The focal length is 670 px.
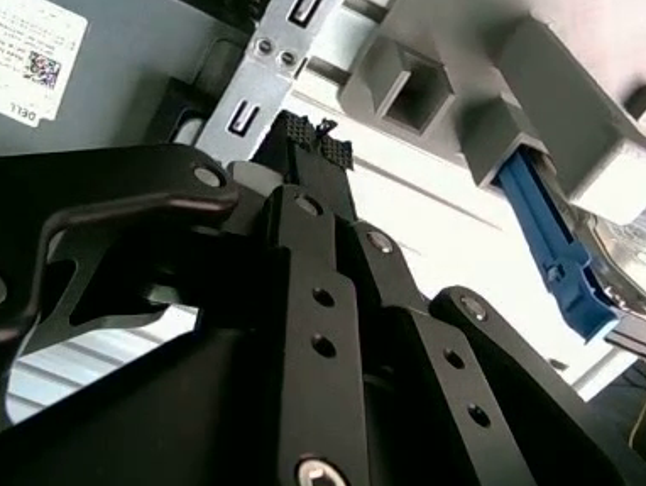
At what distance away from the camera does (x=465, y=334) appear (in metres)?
0.116

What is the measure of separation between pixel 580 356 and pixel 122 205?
1.518 ft

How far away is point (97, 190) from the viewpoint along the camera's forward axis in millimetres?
93

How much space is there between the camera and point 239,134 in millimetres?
196

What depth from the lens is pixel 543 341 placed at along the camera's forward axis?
48.7 cm

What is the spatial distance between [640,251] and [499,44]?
0.125 m

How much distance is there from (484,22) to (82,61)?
224 millimetres

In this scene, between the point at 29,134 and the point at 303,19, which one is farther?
the point at 29,134

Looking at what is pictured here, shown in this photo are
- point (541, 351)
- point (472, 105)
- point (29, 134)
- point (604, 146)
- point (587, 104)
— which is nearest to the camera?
point (29, 134)

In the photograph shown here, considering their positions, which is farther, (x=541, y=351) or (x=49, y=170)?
(x=541, y=351)

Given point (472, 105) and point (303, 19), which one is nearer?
point (303, 19)

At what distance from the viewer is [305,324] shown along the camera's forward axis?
0.088 m

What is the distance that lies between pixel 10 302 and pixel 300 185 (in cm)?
7.5

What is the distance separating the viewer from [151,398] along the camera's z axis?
0.242 ft

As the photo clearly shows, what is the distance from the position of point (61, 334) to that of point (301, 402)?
4.2 centimetres

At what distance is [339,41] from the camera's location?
1.162ft

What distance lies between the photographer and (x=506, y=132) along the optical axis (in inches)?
13.82

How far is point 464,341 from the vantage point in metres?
0.105

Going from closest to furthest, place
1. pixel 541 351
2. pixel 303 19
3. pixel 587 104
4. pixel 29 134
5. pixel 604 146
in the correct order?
pixel 303 19, pixel 29 134, pixel 604 146, pixel 587 104, pixel 541 351

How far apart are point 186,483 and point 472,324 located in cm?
6.3

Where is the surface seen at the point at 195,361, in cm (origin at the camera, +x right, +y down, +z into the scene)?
(-1.6, 1.5, 8.3)

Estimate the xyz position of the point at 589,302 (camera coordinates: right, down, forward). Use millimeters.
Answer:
(99, 22, 261)

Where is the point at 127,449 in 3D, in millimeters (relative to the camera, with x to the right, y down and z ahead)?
(-20, 21, 66)
